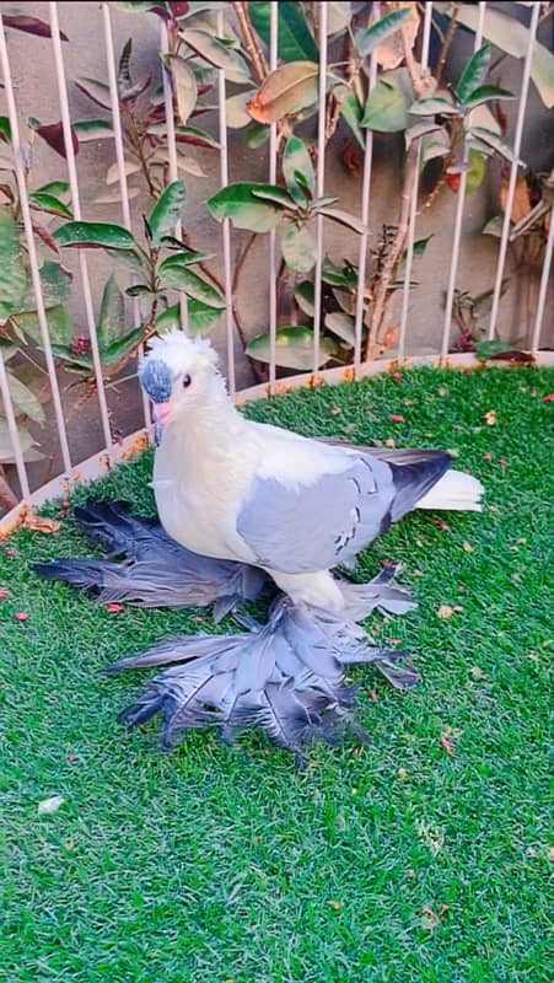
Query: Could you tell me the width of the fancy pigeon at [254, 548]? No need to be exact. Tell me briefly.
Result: The fancy pigeon at [254, 548] is roughly 29 centimeters across.
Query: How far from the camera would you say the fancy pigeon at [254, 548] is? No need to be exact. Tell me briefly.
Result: From the viewpoint of this photo, the fancy pigeon at [254, 548] is 86 centimeters away.
